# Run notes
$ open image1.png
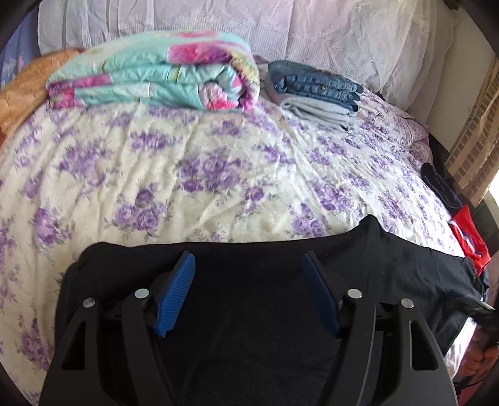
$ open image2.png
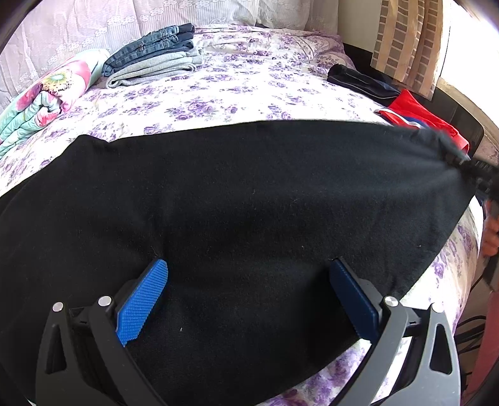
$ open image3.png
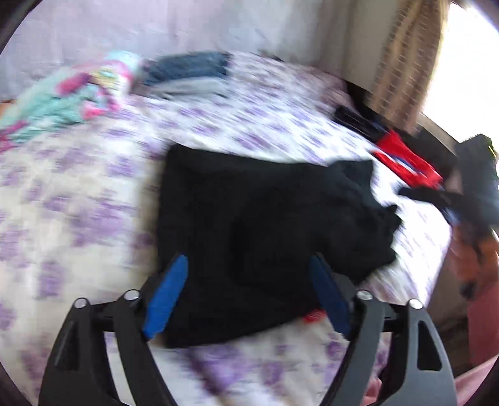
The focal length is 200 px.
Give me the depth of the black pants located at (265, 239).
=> Approximately 7.1 inches.
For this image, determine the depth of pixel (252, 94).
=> Approximately 23.7 inches.
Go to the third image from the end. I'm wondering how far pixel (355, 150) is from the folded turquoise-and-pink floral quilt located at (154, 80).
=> Approximately 16.8 inches.
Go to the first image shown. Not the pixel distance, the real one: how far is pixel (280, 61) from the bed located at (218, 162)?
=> Approximately 17.8 inches.
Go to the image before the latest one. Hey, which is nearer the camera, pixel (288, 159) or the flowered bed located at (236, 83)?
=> Pixel (288, 159).
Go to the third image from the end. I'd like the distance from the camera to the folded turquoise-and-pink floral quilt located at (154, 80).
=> Approximately 9.6 inches.
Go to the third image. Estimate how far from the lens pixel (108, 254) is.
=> Approximately 5.2 inches.
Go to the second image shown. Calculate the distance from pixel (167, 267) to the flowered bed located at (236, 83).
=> Approximately 13.3 inches.
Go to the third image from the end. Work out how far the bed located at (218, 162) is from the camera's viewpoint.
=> Approximately 8.1 inches.
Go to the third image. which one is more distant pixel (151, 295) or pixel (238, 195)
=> Pixel (238, 195).
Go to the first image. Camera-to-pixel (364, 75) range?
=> Approximately 21.9 inches.
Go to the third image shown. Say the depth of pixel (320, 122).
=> Approximately 22.1 inches.
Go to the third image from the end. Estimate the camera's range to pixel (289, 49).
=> Approximately 20.9 inches.
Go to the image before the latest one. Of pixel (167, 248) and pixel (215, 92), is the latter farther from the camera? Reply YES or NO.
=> YES.
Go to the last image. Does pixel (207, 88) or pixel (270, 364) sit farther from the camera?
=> Pixel (207, 88).
